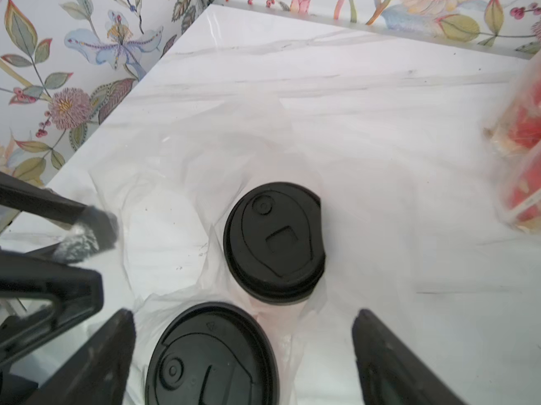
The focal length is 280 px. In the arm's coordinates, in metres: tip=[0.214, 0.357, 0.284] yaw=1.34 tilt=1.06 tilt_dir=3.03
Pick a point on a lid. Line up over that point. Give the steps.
Lid: pixel (213, 375)
Going straight down, the gripper lands at: (294, 354)
Error right in the picture: about -0.040 m
Error up in the picture: about -0.014 m
Picture right, in the arm's axes = (cos(yaw), sin(yaw)) = (cos(1.34), sin(1.34)) = (0.229, 0.973)
Picture up, in the arm's axes = (-sin(yaw), cos(yaw)) = (-0.973, 0.229)
Move = error right * picture right + error up * picture up = -0.040 * (0.229, 0.973) + (-0.014) * (-0.973, 0.229) = (0.004, -0.042) m
New position = tip + move = (0.214, 0.357) + (0.004, -0.042) = (0.218, 0.315) m
Distance to move = sqrt(0.004^2 + (-0.042)^2) = 0.042 m
Lined up already (within 0.02 m)? 0.042 >= 0.02, so no
